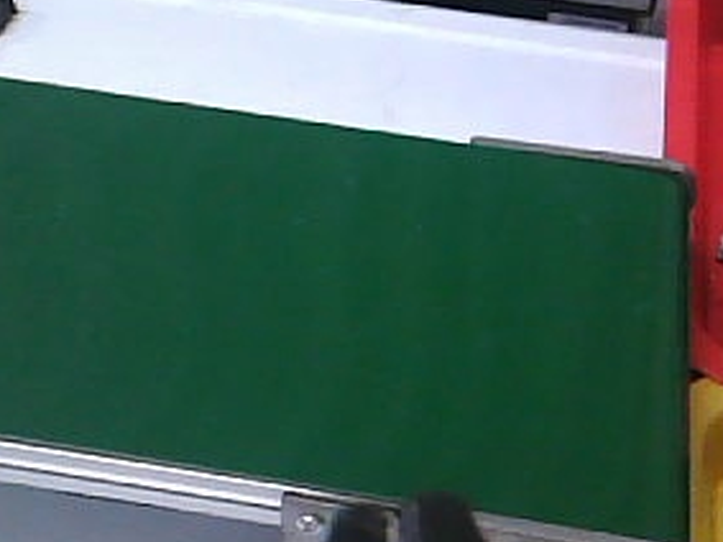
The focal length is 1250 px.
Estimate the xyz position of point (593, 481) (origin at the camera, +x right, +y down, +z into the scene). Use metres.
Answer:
(0.064, 0.058, 0.346)

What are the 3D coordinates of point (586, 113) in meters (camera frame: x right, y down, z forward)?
(0.101, -0.071, 0.561)

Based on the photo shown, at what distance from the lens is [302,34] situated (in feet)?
1.955

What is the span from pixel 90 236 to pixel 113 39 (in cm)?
21.1

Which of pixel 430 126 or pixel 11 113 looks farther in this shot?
pixel 430 126

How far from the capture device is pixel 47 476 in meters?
0.355

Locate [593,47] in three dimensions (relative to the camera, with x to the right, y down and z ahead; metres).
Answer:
(0.110, -0.106, 0.593)

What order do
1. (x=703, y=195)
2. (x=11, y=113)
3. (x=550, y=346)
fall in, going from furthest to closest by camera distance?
(x=703, y=195) > (x=11, y=113) > (x=550, y=346)

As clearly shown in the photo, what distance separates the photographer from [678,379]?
37.2cm

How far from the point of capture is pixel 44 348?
1.225ft

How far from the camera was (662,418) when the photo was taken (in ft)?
1.182

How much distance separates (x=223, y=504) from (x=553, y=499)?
9.1cm

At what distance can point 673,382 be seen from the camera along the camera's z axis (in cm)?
37.1

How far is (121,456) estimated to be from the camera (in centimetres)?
35.0

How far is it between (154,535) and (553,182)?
17.6 centimetres

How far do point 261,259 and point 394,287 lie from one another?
0.143 feet

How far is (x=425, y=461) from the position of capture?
349 mm

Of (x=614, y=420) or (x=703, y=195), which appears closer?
(x=614, y=420)

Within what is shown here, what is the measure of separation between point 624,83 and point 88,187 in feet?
0.886

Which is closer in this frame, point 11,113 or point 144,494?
point 144,494

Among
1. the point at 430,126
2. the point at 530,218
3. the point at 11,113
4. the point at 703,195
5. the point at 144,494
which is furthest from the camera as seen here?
the point at 430,126

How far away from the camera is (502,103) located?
22.21 inches

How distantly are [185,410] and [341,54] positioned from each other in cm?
26.9
